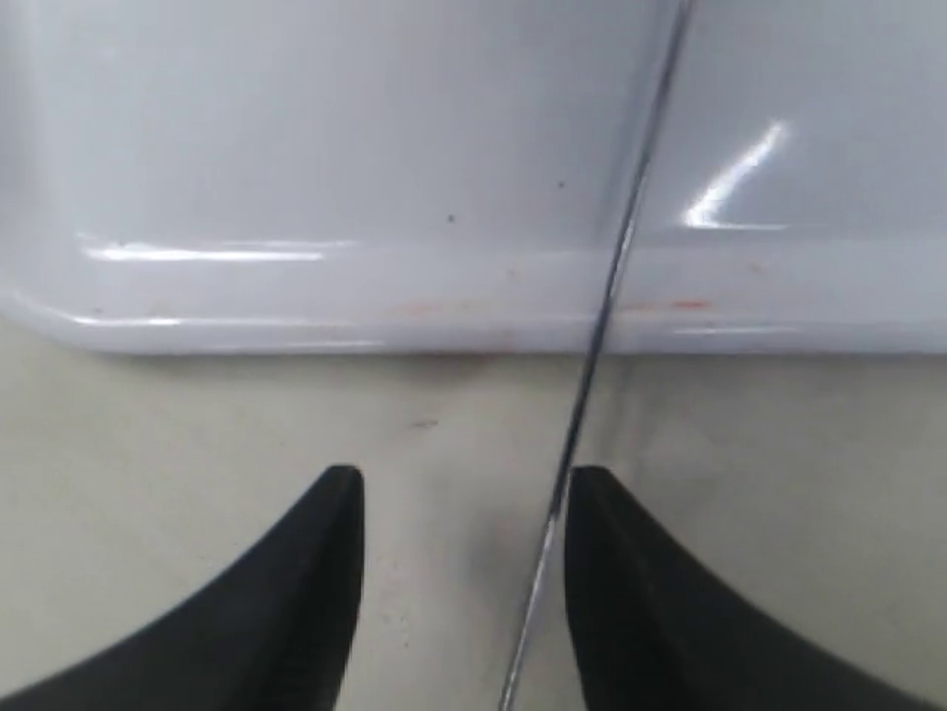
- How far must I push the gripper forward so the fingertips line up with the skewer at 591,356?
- 26 mm.
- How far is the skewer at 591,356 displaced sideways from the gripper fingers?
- Right by 24 mm.
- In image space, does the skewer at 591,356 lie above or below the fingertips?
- Above.
